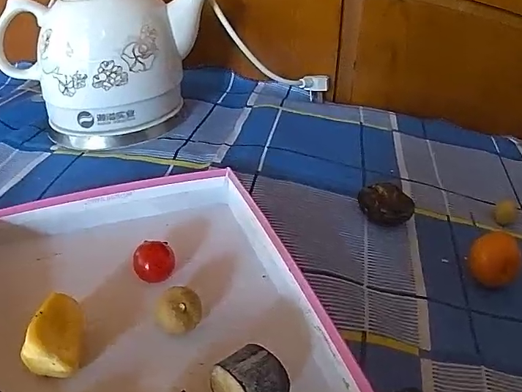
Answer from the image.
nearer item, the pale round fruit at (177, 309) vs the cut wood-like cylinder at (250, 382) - The cut wood-like cylinder
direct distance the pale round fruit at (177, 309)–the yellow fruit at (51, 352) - 7 cm
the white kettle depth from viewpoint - 37 cm
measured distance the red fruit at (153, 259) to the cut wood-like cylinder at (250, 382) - 11 cm
